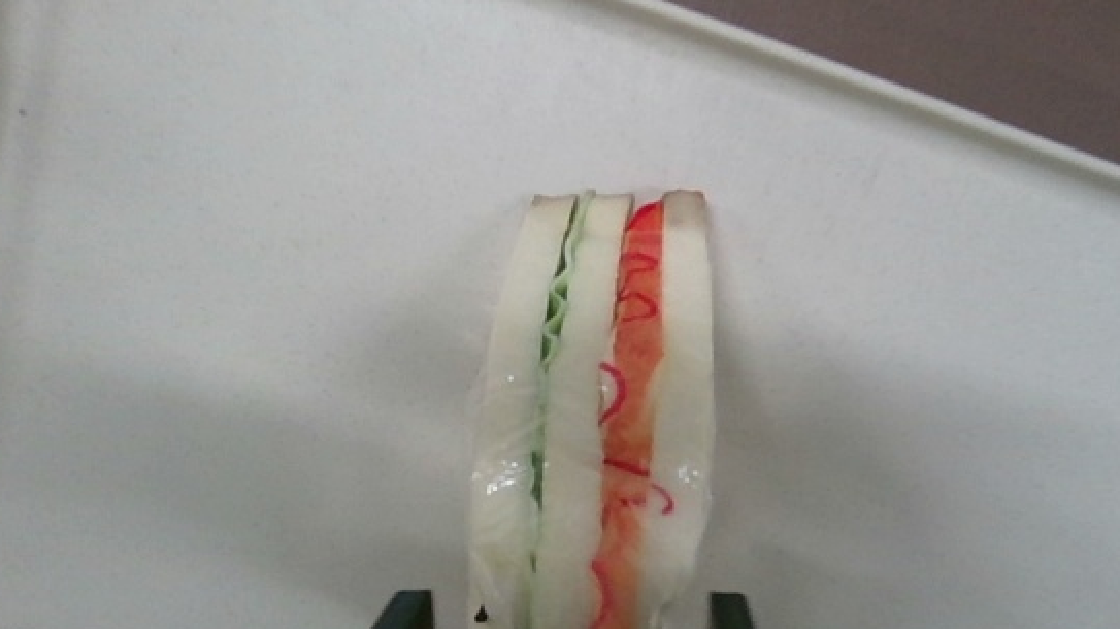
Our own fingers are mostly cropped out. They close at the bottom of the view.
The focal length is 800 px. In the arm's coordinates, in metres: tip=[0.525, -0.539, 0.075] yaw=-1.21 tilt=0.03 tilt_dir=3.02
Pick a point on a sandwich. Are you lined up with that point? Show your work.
Sandwich: pixel (590, 485)
Going straight down, the gripper lands at: (575, 625)
Offset right in the image ≈ 0.005 m
Offset up in the image ≈ 0.033 m
Image right, in the arm's axes = (cos(yaw), sin(yaw)) = (cos(-1.21), sin(-1.21)) = (0.353, -0.936)
Image up, in the arm's axes = (-sin(yaw), cos(yaw)) = (0.936, 0.353)
Move = offset right · image right + offset up · image up = 0.005 · (0.353, -0.936) + 0.033 · (0.936, 0.353) = (0.033, 0.007) m
New position = tip + move = (0.525, -0.539) + (0.033, 0.007) = (0.558, -0.532) m
Distance to move = √(0.033² + 0.007²) = 0.034 m
Lined up (within 0.02 m)? 0.034 ≥ 0.02, so no
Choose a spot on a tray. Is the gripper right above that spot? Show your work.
Tray: pixel (219, 277)
Going straight down, the gripper lands at: (575, 625)
Offset right in the image ≈ -0.102 m
Offset up in the image ≈ 0.066 m
Image right, in the arm's axes = (cos(yaw), sin(yaw)) = (cos(-1.21), sin(-1.21)) = (0.353, -0.936)
Image up, in the arm's axes = (-sin(yaw), cos(yaw)) = (0.936, 0.353)
Move = offset right · image right + offset up · image up = -0.102 · (0.353, -0.936) + 0.066 · (0.936, 0.353) = (0.026, 0.119) m
New position = tip + move = (0.525, -0.539) + (0.026, 0.119) = (0.551, -0.420) m
Distance to move = √(0.026² + 0.119²) = 0.122 m
Lined up (within 0.02 m)? 0.122 ≥ 0.02, so no
